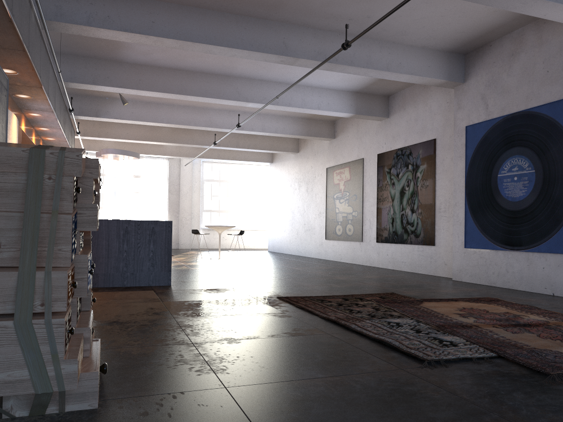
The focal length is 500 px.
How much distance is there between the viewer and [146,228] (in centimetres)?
737

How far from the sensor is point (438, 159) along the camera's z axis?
9614 mm

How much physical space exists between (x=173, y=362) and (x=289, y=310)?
7.27 feet

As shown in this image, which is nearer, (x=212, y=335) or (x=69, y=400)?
(x=69, y=400)

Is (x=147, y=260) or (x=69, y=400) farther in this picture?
(x=147, y=260)

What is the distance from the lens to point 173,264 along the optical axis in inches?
462

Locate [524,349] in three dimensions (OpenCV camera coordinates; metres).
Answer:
(1.69, 0.97, 3.38)

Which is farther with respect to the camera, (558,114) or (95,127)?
(95,127)

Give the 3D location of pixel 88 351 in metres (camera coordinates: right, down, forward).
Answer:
(-1.01, 0.74, 2.66)

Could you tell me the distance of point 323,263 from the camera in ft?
41.9

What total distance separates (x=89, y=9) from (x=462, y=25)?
17.3 ft

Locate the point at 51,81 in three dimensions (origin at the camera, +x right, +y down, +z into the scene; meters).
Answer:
(-3.50, -1.98, 7.81)

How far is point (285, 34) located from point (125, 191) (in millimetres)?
14475

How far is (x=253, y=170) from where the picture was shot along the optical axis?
22.5 metres

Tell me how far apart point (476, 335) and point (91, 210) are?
2965 mm

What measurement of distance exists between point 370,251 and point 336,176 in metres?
2.81

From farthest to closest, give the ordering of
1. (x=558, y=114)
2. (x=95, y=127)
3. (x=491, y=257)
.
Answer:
1. (x=95, y=127)
2. (x=491, y=257)
3. (x=558, y=114)

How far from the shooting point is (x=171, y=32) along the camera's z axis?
702 centimetres

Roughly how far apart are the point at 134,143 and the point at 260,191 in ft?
21.1

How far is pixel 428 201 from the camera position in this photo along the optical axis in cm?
989

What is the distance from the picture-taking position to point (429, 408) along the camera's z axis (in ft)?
7.72

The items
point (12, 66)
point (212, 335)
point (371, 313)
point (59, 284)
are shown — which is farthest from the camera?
point (12, 66)

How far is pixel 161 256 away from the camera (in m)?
7.43
